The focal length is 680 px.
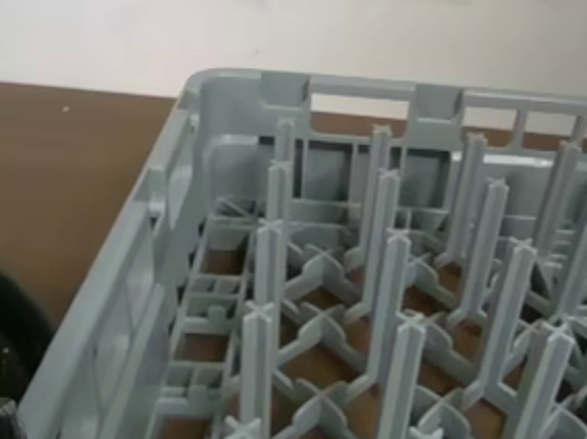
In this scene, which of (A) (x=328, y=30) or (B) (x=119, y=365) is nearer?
(B) (x=119, y=365)

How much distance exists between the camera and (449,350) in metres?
0.34

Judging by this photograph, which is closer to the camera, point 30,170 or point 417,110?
point 417,110

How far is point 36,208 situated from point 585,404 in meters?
0.36

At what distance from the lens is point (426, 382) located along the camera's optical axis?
1.101 feet

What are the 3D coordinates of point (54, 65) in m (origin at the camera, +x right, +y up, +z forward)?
(-0.219, 0.143, 0.633)

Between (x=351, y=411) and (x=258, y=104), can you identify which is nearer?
(x=351, y=411)

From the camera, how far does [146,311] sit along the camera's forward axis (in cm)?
28.3

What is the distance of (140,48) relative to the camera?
2.026ft

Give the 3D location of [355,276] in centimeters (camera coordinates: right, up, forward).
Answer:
(3.8, -3.4, 40.3)

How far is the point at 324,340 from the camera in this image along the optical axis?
13.88 inches

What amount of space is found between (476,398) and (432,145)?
0.18m

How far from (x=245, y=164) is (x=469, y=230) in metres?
0.15

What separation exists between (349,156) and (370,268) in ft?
0.31

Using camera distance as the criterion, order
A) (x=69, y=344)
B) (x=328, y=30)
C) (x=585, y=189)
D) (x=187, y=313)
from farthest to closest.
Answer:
(x=328, y=30), (x=585, y=189), (x=187, y=313), (x=69, y=344)

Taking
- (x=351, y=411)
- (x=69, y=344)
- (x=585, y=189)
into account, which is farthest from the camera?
(x=585, y=189)

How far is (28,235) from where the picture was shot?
0.44m

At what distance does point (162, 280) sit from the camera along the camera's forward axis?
0.31 meters

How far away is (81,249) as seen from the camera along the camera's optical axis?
0.43 m

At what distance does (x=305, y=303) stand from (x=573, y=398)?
14.2 cm

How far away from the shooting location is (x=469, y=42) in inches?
23.04

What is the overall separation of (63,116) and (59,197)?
0.14 meters

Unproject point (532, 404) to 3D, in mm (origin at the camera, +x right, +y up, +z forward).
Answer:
(95, -74, 263)
